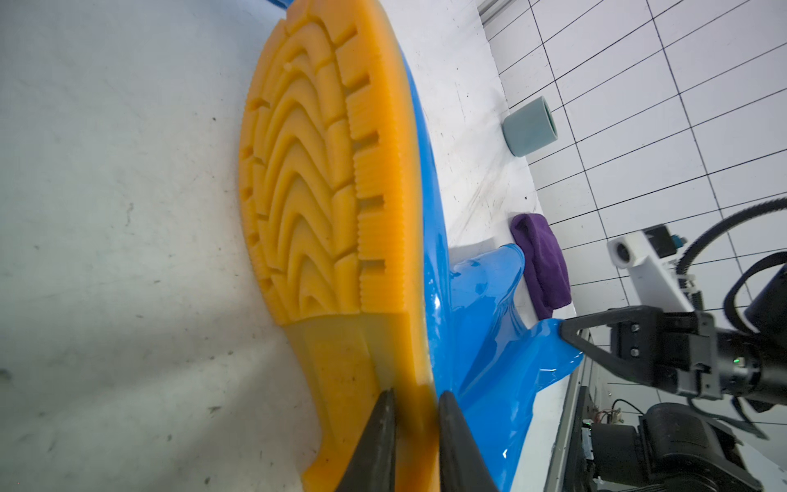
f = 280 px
Quick one: lateral offset from the jaws to the dark-purple cloth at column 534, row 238, in cm? Just the number. Use signs: + is right. Answer: +18.3
